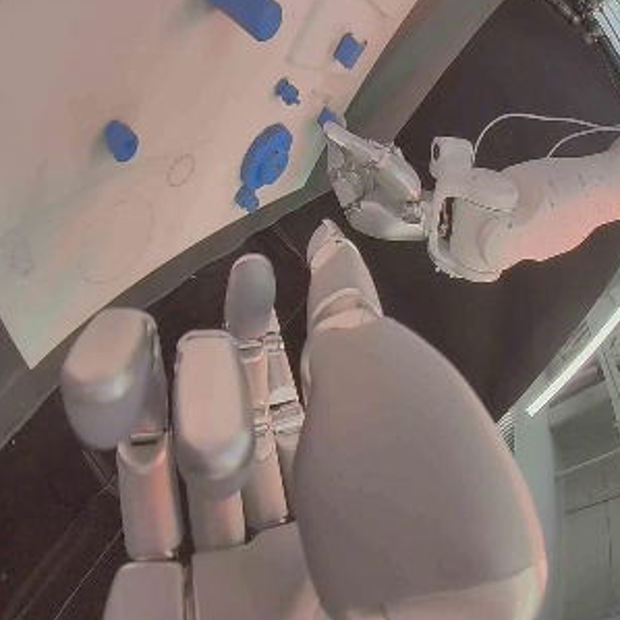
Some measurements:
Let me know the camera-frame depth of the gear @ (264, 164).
Approximately 10.3 in.
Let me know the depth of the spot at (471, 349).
Approximately 42.6 in.
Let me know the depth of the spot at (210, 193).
Approximately 9.7 in.
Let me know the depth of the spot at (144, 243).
Approximately 8.1 in.
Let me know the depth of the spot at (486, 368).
Approximately 42.5 in.
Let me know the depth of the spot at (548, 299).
Approximately 36.3 in.
